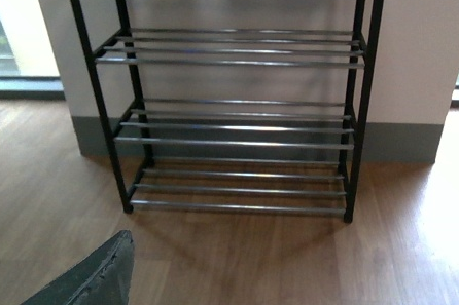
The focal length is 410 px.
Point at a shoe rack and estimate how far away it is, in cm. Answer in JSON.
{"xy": [315, 158], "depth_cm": 106.1}
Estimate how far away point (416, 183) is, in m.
0.981
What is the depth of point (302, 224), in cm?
85.7
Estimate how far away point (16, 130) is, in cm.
118.9
